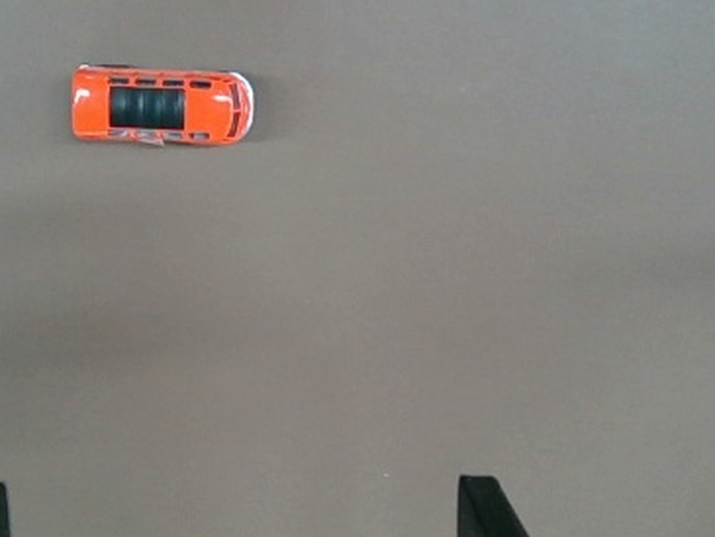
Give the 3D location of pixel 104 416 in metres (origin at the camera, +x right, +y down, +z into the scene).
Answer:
(-0.204, 0.118, 0.604)

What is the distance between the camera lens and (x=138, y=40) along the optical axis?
52.3 cm

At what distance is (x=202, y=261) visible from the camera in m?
0.58

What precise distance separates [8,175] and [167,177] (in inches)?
4.67

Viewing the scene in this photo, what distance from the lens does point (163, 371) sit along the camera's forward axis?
23.55 inches

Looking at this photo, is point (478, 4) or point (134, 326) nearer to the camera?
point (478, 4)

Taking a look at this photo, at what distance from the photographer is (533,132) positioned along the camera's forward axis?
1.879 feet

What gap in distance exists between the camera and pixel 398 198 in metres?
0.58

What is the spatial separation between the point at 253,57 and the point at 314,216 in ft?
0.41

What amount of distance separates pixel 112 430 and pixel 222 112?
11.03 inches

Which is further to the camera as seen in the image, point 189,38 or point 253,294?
point 253,294

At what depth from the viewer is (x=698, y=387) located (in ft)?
2.13

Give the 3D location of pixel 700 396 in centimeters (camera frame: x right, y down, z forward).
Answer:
(27.6, 10.2, 65.2)

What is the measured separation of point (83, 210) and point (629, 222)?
1.367 ft

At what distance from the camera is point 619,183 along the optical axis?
59.1cm

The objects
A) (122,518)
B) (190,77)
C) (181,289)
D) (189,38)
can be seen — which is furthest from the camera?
(122,518)

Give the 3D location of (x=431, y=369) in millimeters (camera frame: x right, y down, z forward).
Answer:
(57, 79, 621)

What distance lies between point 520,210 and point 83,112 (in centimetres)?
32.8

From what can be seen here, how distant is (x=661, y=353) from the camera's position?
2.091 feet

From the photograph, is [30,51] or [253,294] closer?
[30,51]

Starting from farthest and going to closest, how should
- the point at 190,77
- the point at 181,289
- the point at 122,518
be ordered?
the point at 122,518 → the point at 181,289 → the point at 190,77

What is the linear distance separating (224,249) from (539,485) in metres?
0.33

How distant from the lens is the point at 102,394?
59.8cm
